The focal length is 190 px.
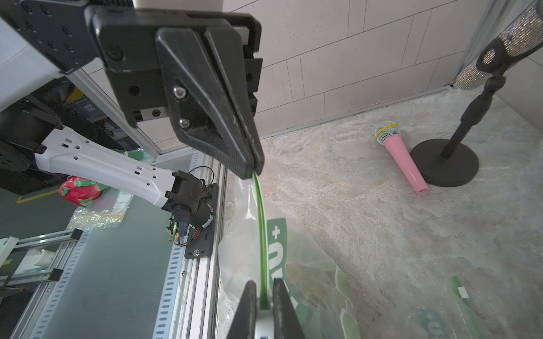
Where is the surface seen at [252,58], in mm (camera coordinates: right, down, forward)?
(-9, -90, 152)

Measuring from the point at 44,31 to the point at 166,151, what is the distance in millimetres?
649

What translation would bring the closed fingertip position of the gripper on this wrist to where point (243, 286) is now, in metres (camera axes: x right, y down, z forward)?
(-0.014, 0.017, 0.034)

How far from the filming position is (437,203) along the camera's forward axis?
381 millimetres

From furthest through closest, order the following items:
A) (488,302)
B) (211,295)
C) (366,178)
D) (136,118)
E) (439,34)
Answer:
(439,34), (366,178), (211,295), (488,302), (136,118)

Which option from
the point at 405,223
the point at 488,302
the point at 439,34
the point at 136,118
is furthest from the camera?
the point at 439,34

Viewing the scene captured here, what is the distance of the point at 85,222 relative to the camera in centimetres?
67.7

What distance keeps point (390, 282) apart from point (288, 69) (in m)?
0.53

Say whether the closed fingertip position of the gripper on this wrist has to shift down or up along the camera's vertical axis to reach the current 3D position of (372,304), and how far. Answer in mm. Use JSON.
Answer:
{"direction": "down", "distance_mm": 150}

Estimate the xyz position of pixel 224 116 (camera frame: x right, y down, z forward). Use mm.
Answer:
(-20, -31, 101)

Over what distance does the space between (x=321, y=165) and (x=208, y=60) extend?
17.70 inches

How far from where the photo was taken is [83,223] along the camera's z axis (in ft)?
2.23

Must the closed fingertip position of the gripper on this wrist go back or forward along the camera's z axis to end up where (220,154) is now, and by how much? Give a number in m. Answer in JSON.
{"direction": "forward", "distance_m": 0.023}

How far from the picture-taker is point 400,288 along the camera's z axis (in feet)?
1.08

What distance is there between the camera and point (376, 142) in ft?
1.63

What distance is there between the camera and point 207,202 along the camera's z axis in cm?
54.7

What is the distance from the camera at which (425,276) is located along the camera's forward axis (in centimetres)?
32.7

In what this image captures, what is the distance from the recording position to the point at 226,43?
11.1 centimetres

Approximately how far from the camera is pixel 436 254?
0.34 m

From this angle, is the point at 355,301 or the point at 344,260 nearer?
the point at 355,301

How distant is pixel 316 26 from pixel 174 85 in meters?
0.50

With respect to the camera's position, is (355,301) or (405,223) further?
(405,223)

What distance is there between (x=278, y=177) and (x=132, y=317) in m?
0.47

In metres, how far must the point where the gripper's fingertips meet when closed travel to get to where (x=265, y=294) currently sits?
0.01

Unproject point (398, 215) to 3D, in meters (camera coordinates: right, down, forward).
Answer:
(0.278, 0.068, 0.390)

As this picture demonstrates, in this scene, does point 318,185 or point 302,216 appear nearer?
point 302,216

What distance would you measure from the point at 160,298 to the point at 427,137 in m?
0.73
